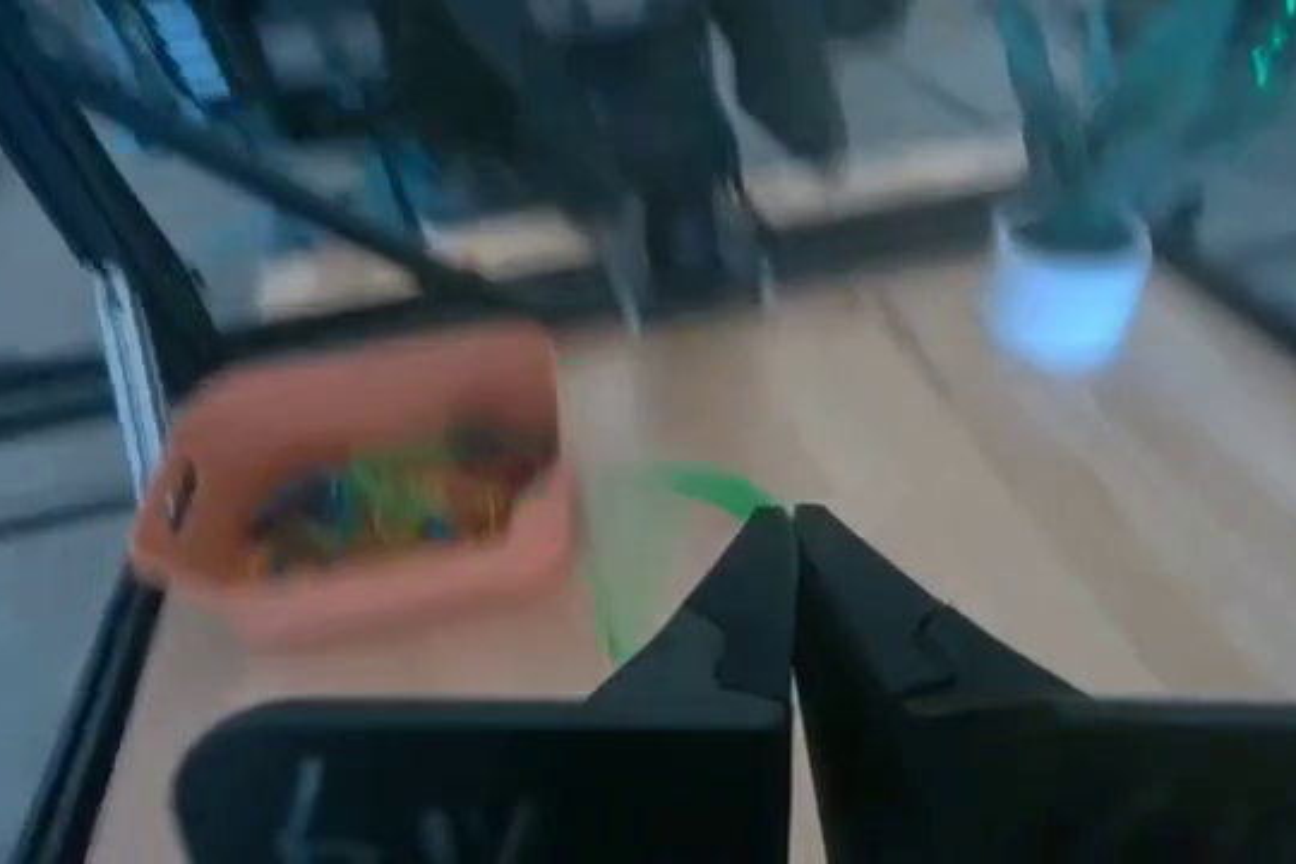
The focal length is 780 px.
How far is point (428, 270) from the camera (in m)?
0.539
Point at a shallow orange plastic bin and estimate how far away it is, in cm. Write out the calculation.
Pixel: (282, 418)
Edge pixels: (325, 356), (375, 628)
Size in pixels = sqrt((375 - 325)**2 + (628 - 356)**2) = 277 px
Real size ~ 15.8 cm
Distance from the camera = focal length * real size / size in pixels = 780 * 15.8 / 277 = 44.5 cm
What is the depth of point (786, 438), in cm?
49.2
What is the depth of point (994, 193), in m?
0.685
